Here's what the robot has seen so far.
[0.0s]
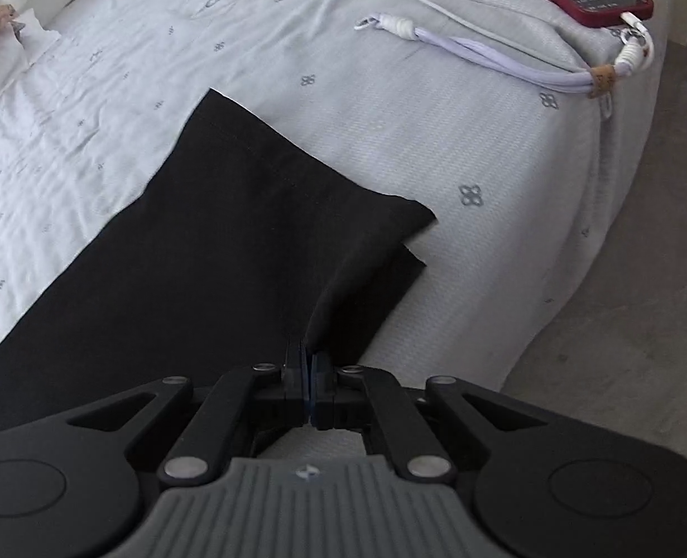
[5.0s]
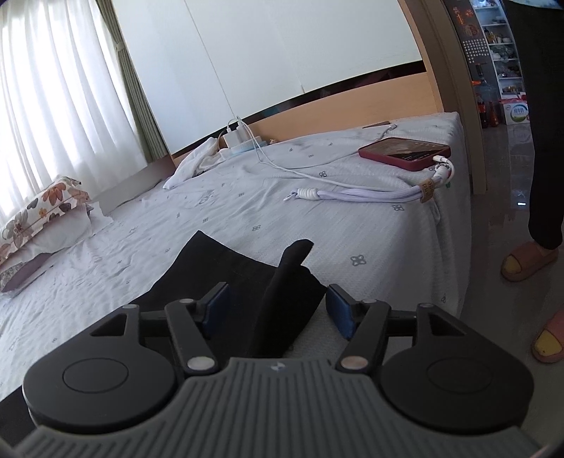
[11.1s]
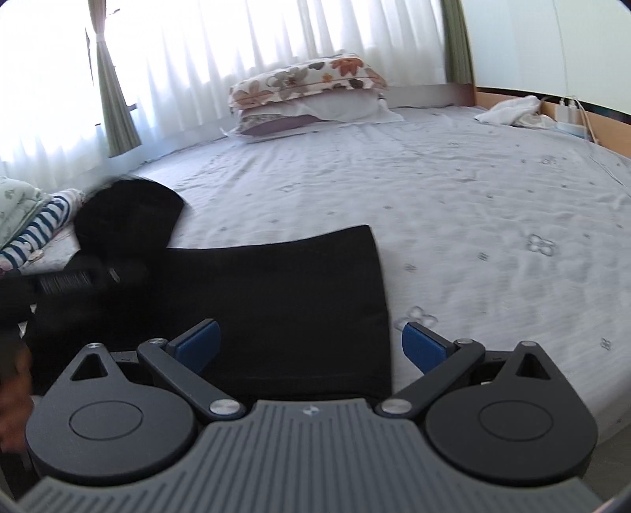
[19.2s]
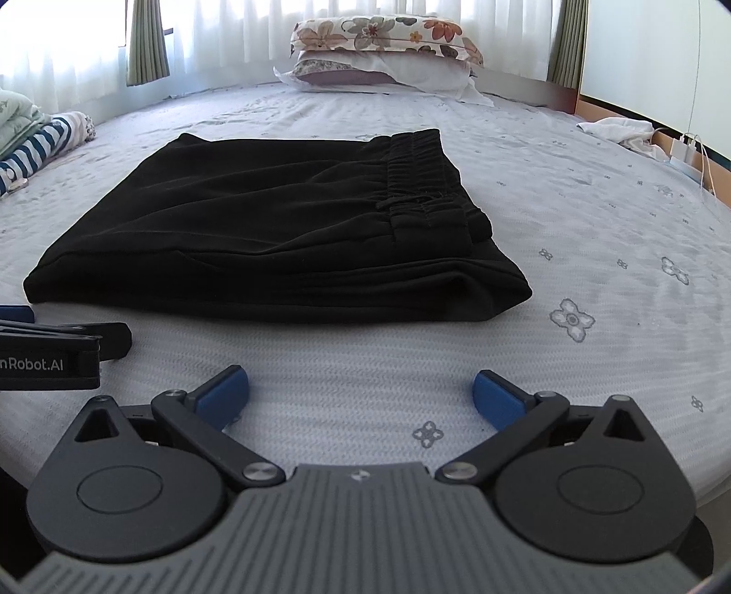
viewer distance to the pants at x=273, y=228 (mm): 206
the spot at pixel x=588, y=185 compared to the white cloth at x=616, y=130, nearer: spot at pixel x=588, y=185
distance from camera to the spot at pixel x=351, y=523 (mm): 43
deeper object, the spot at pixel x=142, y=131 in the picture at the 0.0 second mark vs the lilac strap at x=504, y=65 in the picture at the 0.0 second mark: spot at pixel x=142, y=131 in the picture at the 0.0 second mark
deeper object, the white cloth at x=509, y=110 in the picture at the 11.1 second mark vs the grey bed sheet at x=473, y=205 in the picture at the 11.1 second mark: white cloth
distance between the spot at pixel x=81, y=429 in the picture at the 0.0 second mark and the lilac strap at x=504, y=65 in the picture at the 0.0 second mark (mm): 250
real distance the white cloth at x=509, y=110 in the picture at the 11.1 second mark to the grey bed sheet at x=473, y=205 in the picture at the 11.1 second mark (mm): 831
